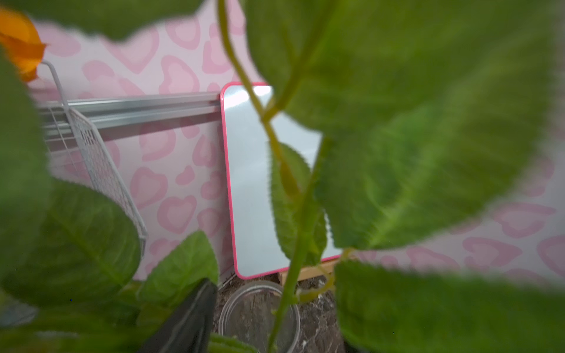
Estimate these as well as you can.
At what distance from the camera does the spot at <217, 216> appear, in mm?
Its depth is about 448 mm.
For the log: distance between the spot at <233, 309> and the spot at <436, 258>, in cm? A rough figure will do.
Approximately 44 cm.
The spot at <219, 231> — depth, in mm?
I'd say 461 mm.
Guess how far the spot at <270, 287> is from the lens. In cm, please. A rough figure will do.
I'd say 22 cm.
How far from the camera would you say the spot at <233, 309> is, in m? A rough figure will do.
I'd estimate 0.20 m.
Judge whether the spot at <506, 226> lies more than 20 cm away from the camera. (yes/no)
yes
